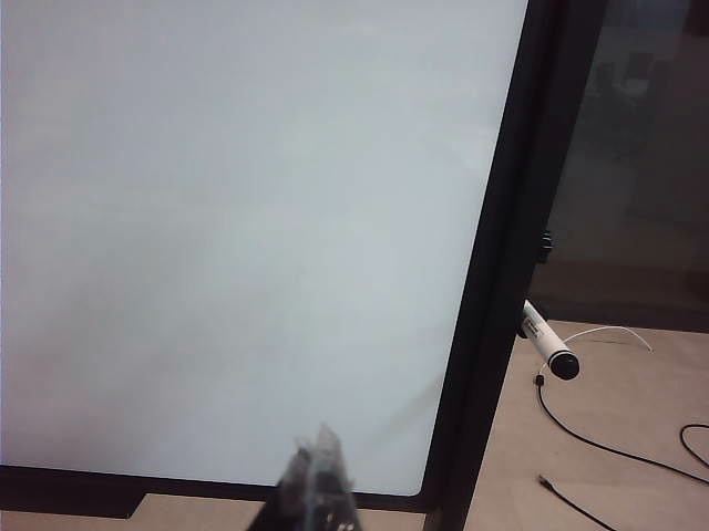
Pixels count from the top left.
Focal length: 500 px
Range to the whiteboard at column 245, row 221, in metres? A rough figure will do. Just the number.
0.31

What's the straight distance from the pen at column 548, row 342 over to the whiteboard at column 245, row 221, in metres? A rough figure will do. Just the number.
0.19

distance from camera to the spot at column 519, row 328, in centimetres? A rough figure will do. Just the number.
32

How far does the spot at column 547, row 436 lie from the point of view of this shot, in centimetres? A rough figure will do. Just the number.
147

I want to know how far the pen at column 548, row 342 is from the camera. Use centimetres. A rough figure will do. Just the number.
29

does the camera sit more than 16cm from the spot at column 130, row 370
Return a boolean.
True

